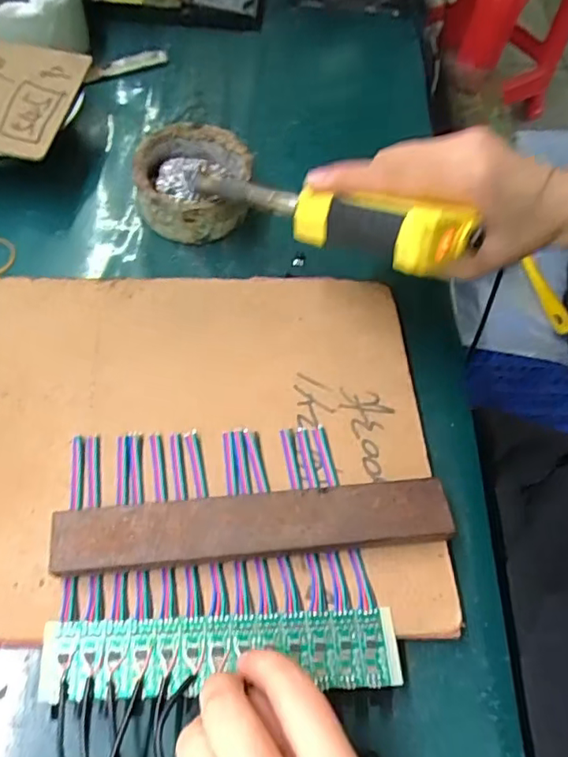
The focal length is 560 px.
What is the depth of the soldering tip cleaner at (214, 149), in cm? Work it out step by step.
Edges: (192, 123), (192, 244)
True size across the view ~ 8.7 cm
Apparent size = 244 - 123 = 121 px
Distance = focal length * true size / apparent size = 560 * 8.7 / 121 = 40.3 cm
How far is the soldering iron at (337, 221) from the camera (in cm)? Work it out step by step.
Edges: (198, 190), (480, 227)
True size across the view ~ 16.6 cm
Apparent size = sqrt((480 - 198)**2 + (227 - 190)**2) = 284 px
Distance = focal length * true size / apparent size = 560 * 16.6 / 284 = 32.7 cm
